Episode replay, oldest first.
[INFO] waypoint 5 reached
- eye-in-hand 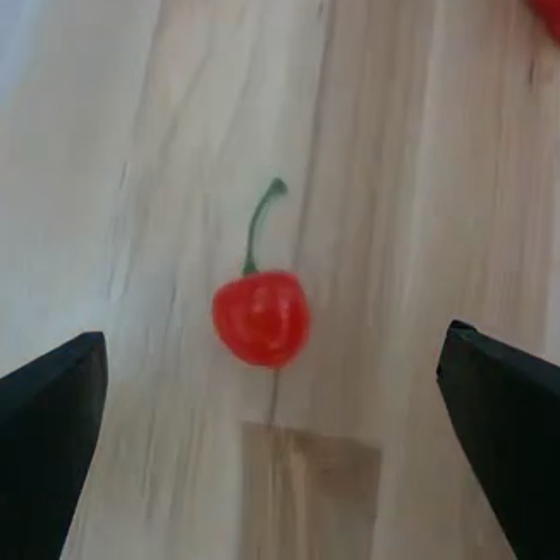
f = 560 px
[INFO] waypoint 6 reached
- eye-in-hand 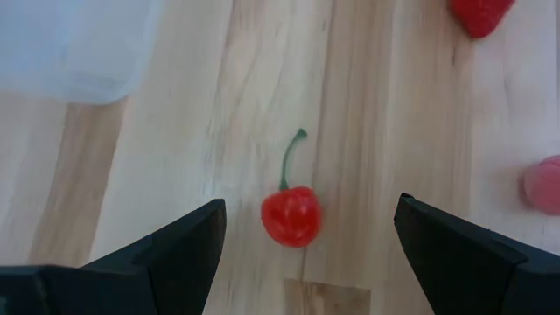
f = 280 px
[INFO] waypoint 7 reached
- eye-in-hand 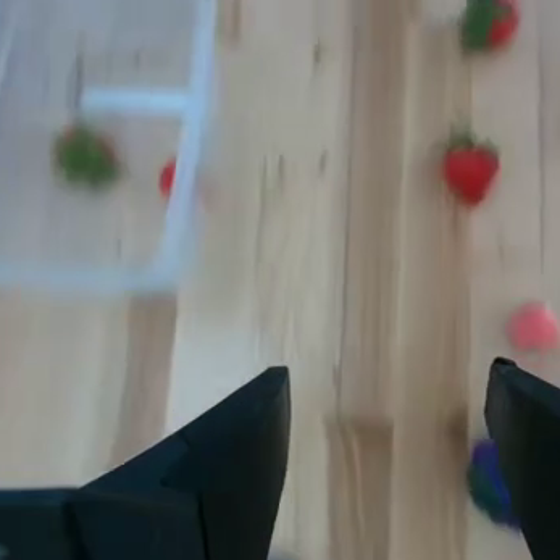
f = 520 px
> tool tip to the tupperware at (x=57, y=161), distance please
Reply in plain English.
29.6cm from the fingertips.
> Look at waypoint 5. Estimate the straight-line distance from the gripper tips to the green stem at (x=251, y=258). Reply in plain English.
Roughly 5.6cm.
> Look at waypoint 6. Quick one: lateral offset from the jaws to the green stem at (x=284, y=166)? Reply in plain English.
Roughly 0.9cm to the left for the green stem at (x=284, y=166).
